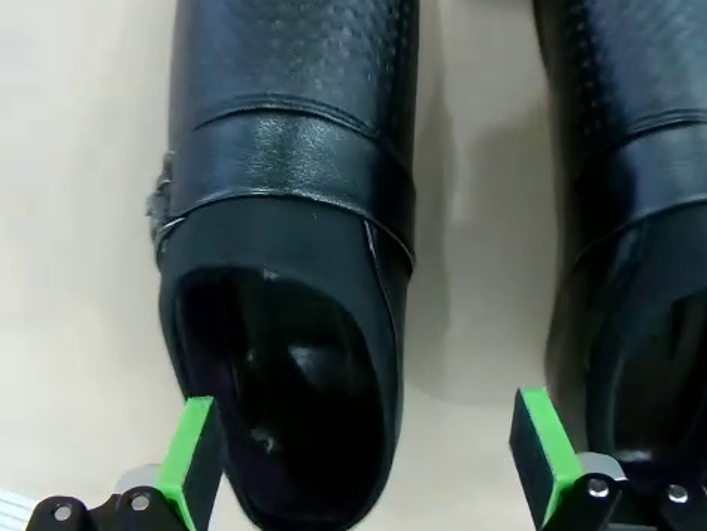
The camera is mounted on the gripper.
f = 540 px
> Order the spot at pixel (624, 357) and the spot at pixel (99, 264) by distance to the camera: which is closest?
the spot at pixel (624, 357)
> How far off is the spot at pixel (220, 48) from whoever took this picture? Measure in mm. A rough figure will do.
138 millimeters
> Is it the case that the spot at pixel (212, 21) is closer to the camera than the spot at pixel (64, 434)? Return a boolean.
true
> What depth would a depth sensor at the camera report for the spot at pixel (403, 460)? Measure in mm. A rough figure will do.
266 millimeters
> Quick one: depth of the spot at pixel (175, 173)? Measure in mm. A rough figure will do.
143 millimeters
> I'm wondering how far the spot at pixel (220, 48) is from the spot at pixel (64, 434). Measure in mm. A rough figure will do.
261 millimeters
